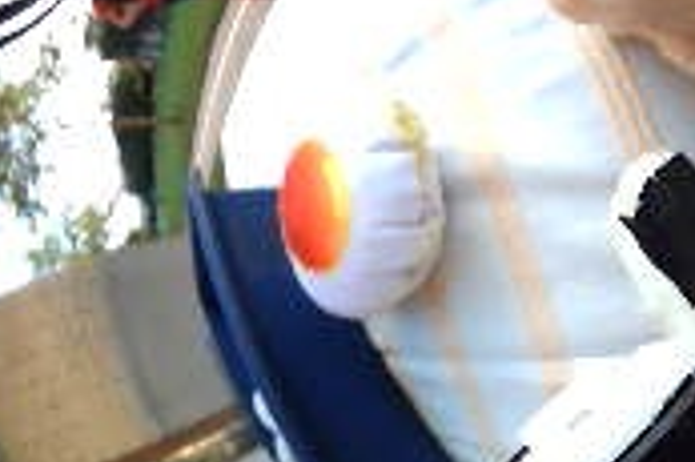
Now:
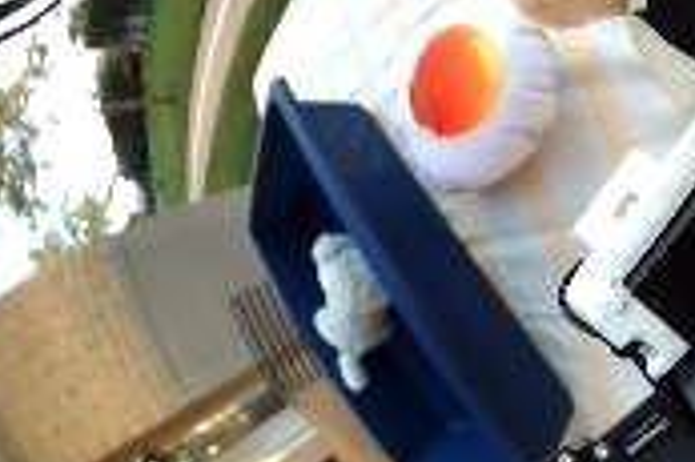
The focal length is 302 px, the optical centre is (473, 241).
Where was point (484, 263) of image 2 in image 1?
[399, 374]
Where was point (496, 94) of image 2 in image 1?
[347, 234]
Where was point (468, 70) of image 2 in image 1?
[318, 201]
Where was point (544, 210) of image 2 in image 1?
[448, 337]
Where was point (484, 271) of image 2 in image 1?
[399, 382]
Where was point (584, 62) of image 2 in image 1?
[486, 169]
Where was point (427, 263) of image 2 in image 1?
[327, 380]
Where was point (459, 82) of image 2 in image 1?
[311, 214]
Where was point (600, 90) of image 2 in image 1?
[504, 204]
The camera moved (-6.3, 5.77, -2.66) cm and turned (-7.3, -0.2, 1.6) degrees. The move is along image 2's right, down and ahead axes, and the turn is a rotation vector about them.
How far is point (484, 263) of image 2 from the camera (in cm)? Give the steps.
In image 1: (399, 374)
Lens distortion: too large to triangulate
Depth by eye ≈ 25.8 cm
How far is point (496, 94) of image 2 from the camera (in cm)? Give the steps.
In image 1: (347, 234)
Lens distortion: too large to triangulate
Depth by eye ≈ 14.4 cm
